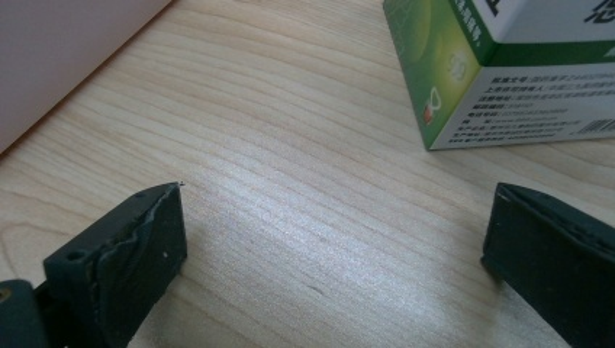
**The surface at [151, 155]: how much farther than the surface at [332, 303]?
A. 107 mm
B. 49 mm
C. 22 mm**
C.

**Camera-wise, the carton @ [501, 71] or the surface at [221, 16], which is closer?
A. the surface at [221, 16]
B. the carton @ [501, 71]**
B.

**Checking: how far is the surface at [182, 32] from my camera right now?
A. 237 mm
B. 142 mm
C. 86 mm**
B.

**How far off is the surface at [367, 313] from whoever took this picture?
A. 91 mm
B. 46 mm**
A.

**depth from camera for the surface at [369, 25]
A. 645 mm
B. 391 mm
C. 237 mm
D. 143 mm**
D.

**Is the surface at [264, 52] nearer than 200 mm to the camera or not?
A. No
B. Yes**
B.

**Work out how far the surface at [367, 313] is from the carton @ [501, 71].
A. 74 mm
B. 139 mm**
A.

